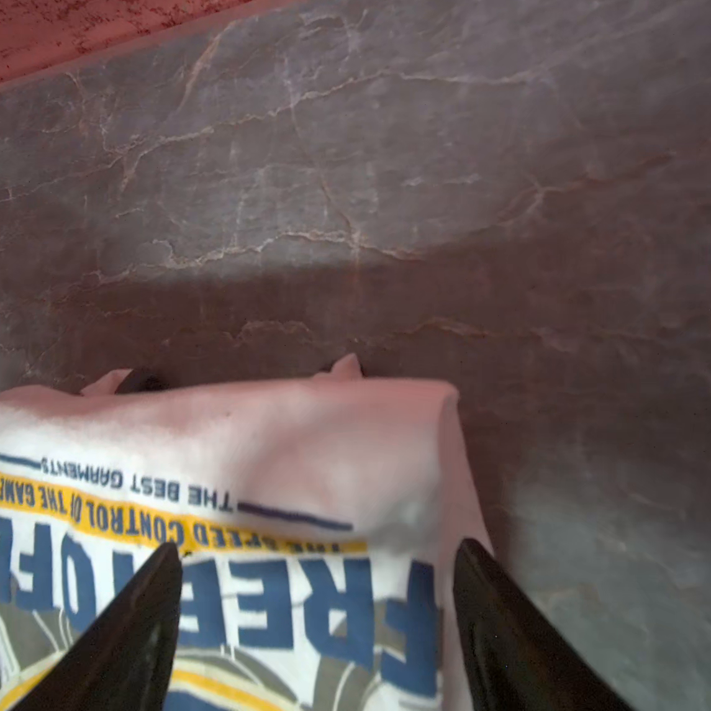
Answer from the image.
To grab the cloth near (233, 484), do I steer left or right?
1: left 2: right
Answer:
1
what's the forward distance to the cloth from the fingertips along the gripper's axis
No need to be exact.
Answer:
0.02 m
